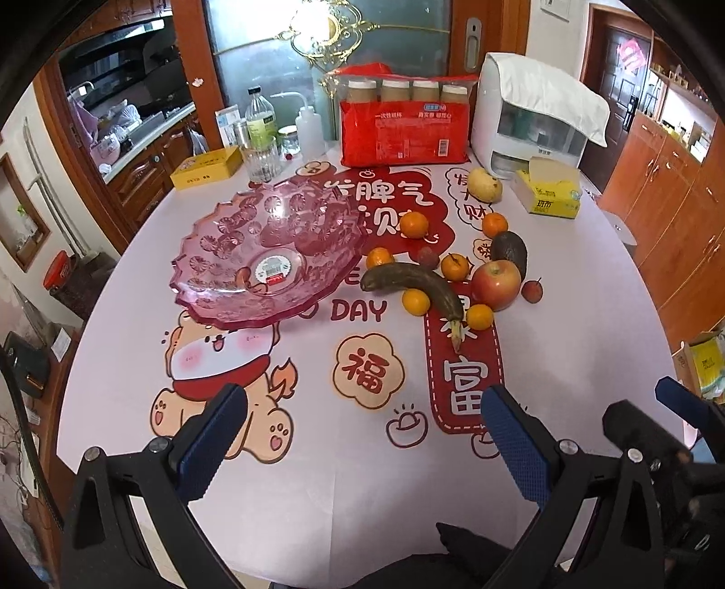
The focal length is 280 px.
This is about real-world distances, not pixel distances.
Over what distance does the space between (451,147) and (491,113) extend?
126 millimetres

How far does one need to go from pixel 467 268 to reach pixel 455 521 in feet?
1.020

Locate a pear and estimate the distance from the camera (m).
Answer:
(484, 184), 0.438 m

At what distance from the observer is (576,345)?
30.7 centimetres

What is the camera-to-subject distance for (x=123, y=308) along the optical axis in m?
0.374

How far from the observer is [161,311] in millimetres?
366

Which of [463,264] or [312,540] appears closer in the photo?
[312,540]

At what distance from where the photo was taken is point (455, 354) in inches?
12.41

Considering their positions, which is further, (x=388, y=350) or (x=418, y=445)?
(x=388, y=350)

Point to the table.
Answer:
(589,362)

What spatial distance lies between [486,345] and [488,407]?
241mm

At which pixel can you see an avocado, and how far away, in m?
(509, 252), 0.348 m

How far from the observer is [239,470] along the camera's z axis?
24.6 centimetres

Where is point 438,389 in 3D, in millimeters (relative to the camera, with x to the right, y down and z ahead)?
(87, 91, 293)

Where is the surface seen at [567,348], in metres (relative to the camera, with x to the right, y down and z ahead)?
(0.288, 0.056, 0.306)

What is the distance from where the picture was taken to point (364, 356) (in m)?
0.319

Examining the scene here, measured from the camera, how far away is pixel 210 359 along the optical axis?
1.051 feet

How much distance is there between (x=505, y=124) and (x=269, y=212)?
48.6cm

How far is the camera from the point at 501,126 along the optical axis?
0.418 m

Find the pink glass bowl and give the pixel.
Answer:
(226,253)

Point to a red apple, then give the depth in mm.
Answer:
[496,285], 311 mm

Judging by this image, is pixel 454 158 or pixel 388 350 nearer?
pixel 388 350

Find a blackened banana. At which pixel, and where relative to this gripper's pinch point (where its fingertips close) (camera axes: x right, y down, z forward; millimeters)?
[415, 285], offset (67, -62, 205)
